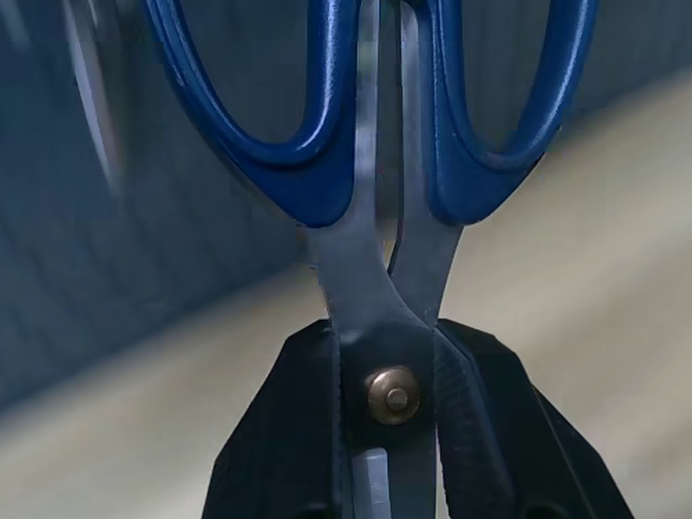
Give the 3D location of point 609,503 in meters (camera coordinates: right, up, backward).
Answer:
(0.030, -0.028, -0.061)

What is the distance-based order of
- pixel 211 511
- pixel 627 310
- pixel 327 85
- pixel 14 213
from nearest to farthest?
pixel 211 511 < pixel 327 85 < pixel 14 213 < pixel 627 310

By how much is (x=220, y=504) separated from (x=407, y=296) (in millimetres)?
44

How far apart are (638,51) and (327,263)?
13.20 inches

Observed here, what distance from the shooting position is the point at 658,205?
319mm

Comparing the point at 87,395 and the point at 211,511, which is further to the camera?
the point at 87,395

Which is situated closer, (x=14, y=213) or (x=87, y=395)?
(x=14, y=213)

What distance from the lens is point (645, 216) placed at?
1.035ft

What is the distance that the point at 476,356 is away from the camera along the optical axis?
0.079 meters

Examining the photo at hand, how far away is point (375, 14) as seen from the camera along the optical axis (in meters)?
0.084

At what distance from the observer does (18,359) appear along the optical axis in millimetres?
275

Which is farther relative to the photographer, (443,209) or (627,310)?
(627,310)

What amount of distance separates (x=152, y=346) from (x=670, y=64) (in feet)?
1.225

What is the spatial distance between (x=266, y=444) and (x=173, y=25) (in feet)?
0.179

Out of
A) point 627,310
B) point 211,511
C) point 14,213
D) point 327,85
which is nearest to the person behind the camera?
point 211,511

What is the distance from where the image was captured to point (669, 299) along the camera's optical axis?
0.921 ft

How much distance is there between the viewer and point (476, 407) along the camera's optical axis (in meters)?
0.070

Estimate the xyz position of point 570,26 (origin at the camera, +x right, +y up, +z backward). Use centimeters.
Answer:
(3.7, 3.8, -9.1)

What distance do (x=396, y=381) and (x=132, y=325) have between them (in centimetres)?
24.0

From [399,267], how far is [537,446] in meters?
0.035

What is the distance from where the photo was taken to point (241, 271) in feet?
1.005

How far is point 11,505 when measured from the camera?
0.885 feet

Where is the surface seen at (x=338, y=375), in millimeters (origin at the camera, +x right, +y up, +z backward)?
(-1, -17, -79)
